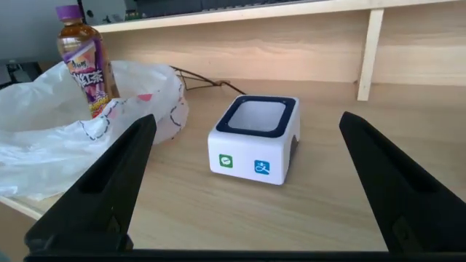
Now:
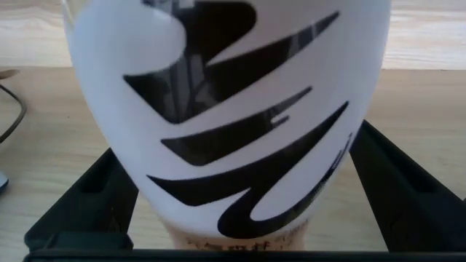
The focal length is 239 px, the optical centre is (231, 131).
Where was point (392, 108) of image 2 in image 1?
out of view
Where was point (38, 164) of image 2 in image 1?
[304, 132]
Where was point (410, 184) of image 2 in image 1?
on the gripper
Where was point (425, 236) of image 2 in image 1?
on the gripper
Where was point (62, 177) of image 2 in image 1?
[328, 139]
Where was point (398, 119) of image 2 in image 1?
out of view
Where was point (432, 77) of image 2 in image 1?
out of view
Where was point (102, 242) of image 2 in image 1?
on the gripper
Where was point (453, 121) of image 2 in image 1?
out of view
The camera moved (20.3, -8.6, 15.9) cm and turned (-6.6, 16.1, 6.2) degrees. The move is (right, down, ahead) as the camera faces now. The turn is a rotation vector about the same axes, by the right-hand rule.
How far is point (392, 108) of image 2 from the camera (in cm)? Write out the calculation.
Match in image 1: out of view, so can't triangulate
Depth by eye ≈ 28.9 cm
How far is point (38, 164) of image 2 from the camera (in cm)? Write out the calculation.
Match in image 1: (304, 132)
Lens distortion: small
Without the rotation = (304, 132) rotated by (6.6, -16.1, -6.2) degrees = (233, 101)
Parallax in x = 233 - 38 = 195 px
Pixels from centre = 233 - 231 = 2 px
Depth = (focal length * move right - pixels from centre * move ahead) / parallax = (239 * 20.3 - 2 * 15.9) / 195 = (4851.7 - 31.8) / 195 = 4819.9 / 195 = 24.7 cm
